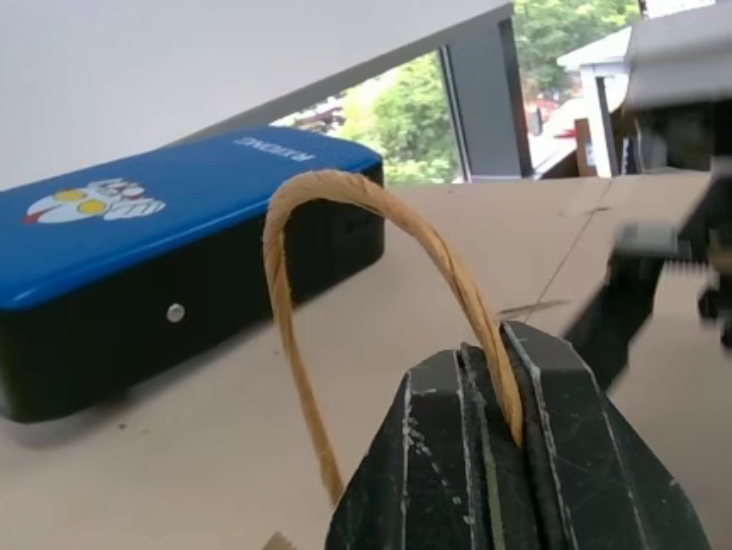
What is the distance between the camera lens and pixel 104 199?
1.702 feet

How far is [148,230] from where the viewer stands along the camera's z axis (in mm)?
466

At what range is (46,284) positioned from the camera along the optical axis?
415mm

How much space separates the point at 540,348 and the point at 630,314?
149 millimetres

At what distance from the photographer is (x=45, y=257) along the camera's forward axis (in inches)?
17.25

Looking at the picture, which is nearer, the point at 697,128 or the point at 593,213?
the point at 697,128

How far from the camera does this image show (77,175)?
563mm

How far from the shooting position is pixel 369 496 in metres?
0.06

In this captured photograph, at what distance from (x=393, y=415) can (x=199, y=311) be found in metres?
0.43

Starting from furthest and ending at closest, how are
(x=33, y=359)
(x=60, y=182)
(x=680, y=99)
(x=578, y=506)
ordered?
(x=60, y=182)
(x=33, y=359)
(x=680, y=99)
(x=578, y=506)

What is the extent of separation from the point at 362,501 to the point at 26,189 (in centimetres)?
54.6

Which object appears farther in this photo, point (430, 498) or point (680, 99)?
point (680, 99)

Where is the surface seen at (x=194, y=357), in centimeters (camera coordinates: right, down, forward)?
(-12.3, 6.0, 49.3)

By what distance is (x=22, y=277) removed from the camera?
41.8 centimetres

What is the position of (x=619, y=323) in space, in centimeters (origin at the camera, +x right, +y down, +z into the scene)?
(8.2, 1.6, 21.0)

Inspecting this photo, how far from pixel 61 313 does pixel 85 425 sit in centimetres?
10.4

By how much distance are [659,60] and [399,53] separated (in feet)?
3.41

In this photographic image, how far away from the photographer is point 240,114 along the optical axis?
3.024 ft

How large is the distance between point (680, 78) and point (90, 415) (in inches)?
17.91

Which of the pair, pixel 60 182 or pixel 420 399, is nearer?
pixel 420 399

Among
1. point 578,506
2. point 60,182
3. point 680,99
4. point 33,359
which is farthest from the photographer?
point 60,182

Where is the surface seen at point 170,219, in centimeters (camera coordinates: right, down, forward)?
(-13.4, -3.8, 47.9)

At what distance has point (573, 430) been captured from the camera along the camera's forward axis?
6.4 cm
